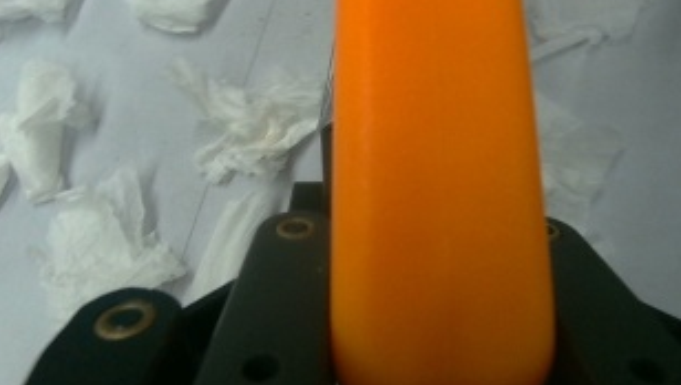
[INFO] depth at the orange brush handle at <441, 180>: 6.0 cm
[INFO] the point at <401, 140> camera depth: 6.2 cm
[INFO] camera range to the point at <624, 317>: 6.0 cm
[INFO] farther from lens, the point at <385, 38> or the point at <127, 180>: the point at <127, 180>
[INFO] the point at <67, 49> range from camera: 19.0 cm
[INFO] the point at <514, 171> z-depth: 6.2 cm
